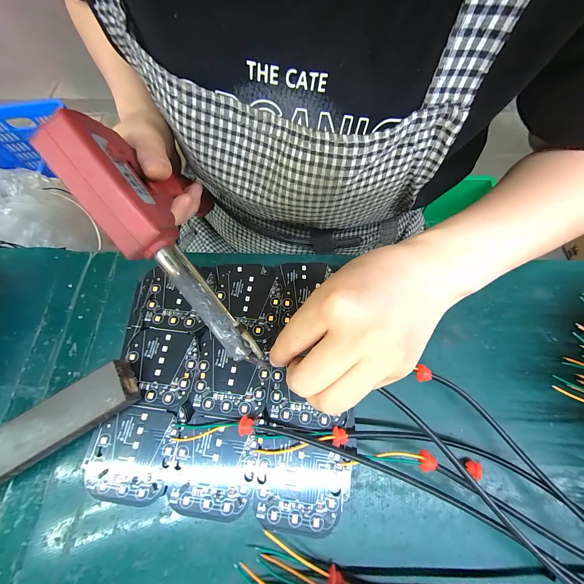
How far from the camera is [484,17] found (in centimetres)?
11.2

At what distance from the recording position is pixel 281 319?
196 millimetres

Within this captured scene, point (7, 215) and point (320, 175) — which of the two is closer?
point (320, 175)

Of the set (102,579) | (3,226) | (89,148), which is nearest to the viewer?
(89,148)

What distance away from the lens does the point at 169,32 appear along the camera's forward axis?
15.1 cm

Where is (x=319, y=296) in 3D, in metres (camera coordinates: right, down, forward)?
(0.014, 0.002, 0.125)

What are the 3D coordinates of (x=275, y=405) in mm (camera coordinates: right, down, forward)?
(-11, 78, 174)

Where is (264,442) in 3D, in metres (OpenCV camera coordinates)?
(-0.018, 0.098, 0.166)

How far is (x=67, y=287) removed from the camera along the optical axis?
226mm

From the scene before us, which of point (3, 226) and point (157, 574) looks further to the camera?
point (3, 226)

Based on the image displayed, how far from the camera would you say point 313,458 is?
0.535 feet

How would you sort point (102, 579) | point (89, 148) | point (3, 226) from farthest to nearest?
point (3, 226), point (102, 579), point (89, 148)

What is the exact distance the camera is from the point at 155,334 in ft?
0.636

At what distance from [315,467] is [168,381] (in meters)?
0.115

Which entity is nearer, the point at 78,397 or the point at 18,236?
the point at 78,397

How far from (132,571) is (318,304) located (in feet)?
0.659

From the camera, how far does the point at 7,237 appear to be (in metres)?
0.385

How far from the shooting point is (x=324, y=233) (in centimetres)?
27.3

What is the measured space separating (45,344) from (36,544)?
0.431 feet

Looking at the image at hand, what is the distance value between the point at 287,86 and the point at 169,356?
0.202 metres

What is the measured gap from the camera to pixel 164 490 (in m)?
0.158

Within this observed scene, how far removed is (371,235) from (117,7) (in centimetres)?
27.1

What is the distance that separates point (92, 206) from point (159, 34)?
0.365 ft
